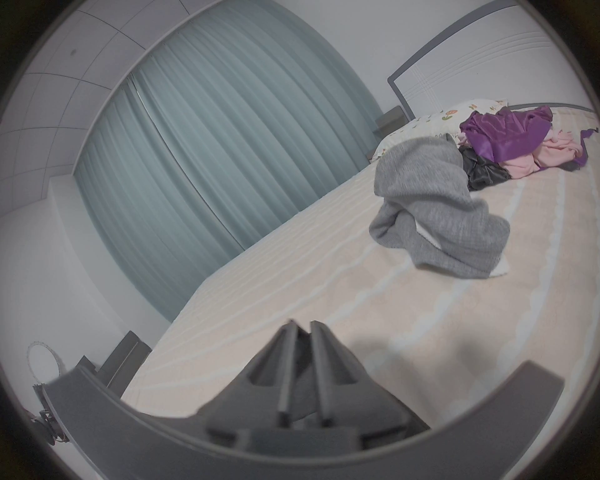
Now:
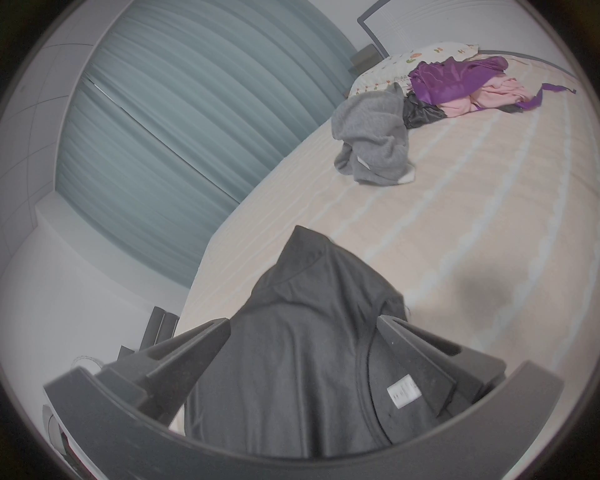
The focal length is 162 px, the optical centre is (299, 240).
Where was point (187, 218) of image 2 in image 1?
[187, 252]
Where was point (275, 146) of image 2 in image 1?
[292, 199]
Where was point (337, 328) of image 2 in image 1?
out of view
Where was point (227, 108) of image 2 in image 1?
[251, 151]
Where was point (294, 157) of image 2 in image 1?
[311, 213]
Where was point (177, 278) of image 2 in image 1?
[162, 309]
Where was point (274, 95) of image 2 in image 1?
[299, 147]
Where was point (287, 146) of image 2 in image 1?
[303, 201]
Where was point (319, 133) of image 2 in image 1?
[342, 189]
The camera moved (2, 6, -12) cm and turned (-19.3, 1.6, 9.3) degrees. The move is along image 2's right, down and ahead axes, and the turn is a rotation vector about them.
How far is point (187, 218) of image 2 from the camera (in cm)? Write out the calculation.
Match in image 1: (187, 252)
Lens distortion: too large to triangulate
Depth ≈ 145.5 cm
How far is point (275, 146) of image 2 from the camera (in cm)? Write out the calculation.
Match in image 1: (292, 199)
Lens distortion: too large to triangulate
Depth ≈ 121.4 cm
